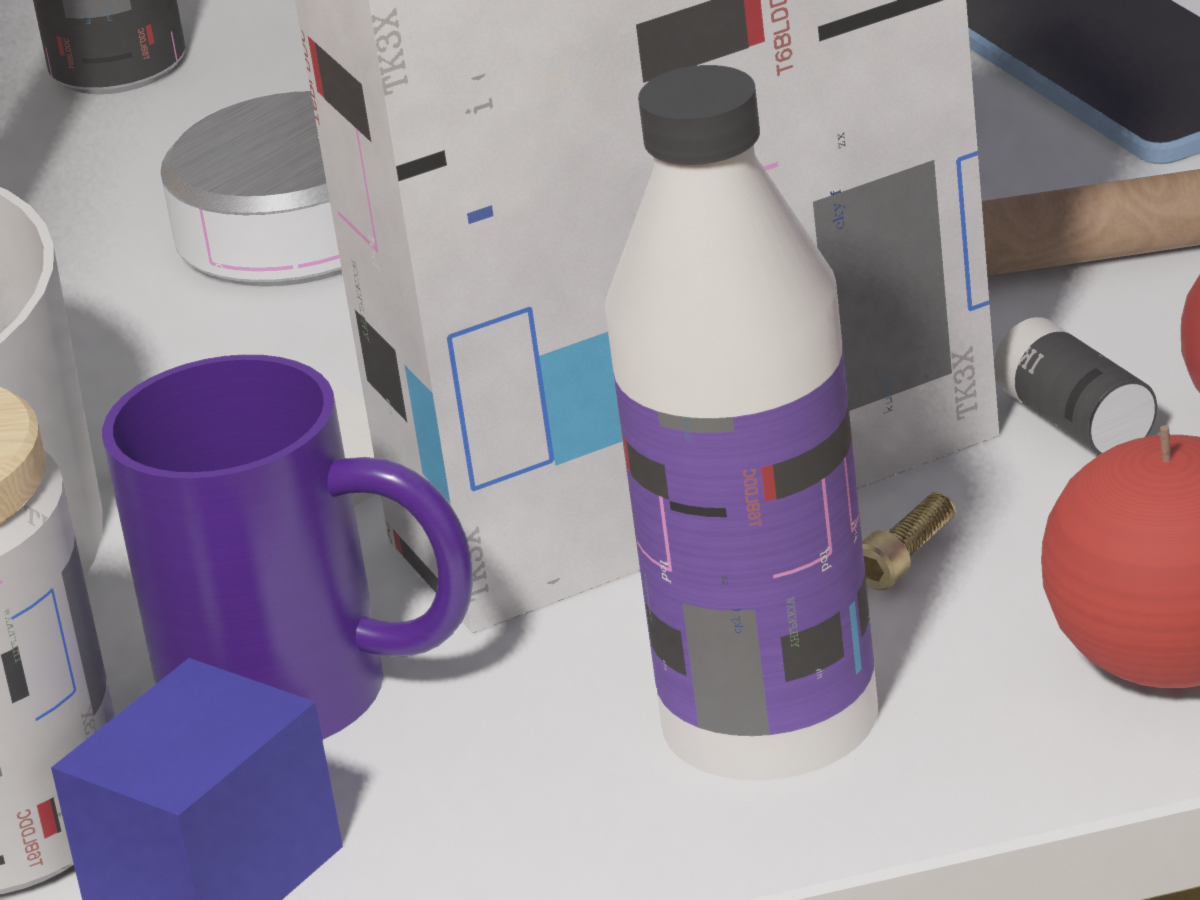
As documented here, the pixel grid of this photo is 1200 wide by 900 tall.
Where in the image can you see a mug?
[267, 532]

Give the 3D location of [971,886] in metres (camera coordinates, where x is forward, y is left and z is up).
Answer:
(1.060, -0.098, -0.116)

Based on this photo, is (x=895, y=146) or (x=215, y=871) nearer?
(x=215, y=871)

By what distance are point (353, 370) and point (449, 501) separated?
0.565 feet

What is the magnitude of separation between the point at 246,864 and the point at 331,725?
8.5 cm

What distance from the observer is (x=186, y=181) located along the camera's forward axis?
136.1 cm

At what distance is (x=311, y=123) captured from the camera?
1388 millimetres

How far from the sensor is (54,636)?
1060 mm

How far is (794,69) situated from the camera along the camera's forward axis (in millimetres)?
1134

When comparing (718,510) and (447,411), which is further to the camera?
(447,411)

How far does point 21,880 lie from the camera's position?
1.082 metres

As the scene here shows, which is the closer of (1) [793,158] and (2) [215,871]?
(2) [215,871]

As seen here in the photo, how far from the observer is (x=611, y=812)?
1089mm

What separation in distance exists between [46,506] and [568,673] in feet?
0.571

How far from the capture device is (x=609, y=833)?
1.081m

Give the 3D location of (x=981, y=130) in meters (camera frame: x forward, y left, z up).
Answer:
(1.400, -0.134, 0.112)

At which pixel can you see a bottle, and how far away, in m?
(738, 449), 1.037 m

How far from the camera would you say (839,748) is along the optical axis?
1095 mm

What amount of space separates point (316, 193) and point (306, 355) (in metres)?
0.061
